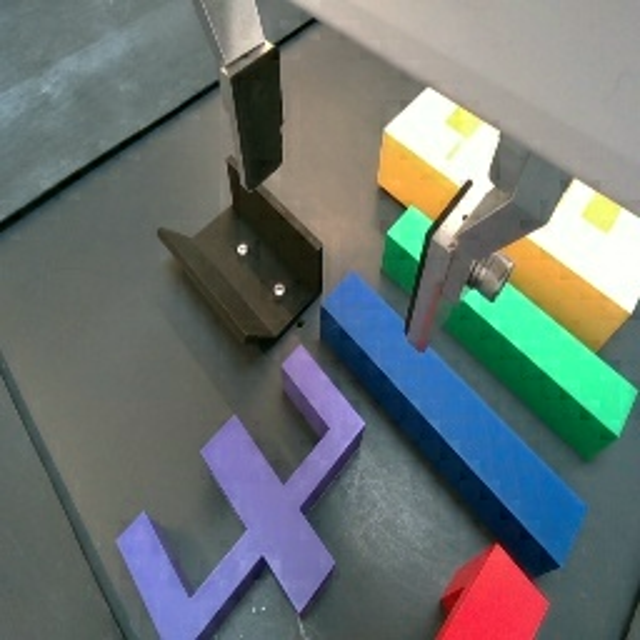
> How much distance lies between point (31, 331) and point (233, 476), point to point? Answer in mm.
219 millimeters
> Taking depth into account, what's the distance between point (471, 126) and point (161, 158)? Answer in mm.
326 millimeters
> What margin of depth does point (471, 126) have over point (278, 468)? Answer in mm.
91 millimeters
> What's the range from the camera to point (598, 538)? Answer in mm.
266 millimeters
